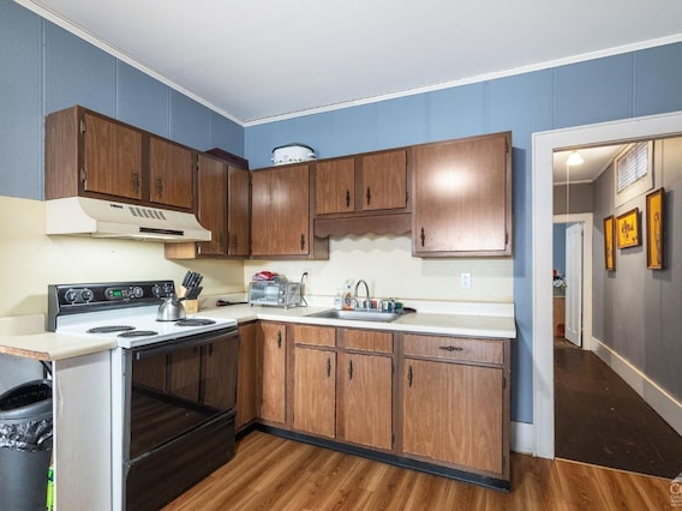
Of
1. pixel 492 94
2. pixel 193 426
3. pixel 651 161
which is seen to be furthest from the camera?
pixel 651 161

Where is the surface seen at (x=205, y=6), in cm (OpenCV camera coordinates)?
(-74, -137, 193)

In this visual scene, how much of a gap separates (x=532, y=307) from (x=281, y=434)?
6.63ft

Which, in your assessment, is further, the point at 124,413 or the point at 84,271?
the point at 84,271

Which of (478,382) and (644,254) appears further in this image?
(644,254)

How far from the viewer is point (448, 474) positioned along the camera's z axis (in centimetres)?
215

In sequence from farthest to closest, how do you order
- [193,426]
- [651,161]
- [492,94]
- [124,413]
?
[651,161], [492,94], [193,426], [124,413]

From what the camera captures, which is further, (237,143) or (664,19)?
(237,143)

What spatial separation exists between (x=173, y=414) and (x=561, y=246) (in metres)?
3.89

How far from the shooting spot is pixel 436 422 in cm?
215

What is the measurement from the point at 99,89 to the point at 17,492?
7.30 feet

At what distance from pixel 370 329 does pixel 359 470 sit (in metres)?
0.87

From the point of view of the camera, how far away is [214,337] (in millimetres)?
2130

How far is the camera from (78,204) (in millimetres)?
1853

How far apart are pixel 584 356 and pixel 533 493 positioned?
11.1 feet

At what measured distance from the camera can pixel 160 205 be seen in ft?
7.76

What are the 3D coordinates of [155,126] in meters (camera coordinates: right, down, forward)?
(-1.39, -0.96, 2.61)

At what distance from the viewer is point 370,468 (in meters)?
2.25

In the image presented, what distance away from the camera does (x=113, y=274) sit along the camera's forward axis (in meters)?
2.30

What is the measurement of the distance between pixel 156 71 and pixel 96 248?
1.39 m

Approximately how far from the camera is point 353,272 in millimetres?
3067

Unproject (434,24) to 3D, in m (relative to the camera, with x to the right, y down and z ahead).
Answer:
(0.55, -1.37, 2.12)

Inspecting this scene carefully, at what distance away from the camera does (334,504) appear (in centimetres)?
189
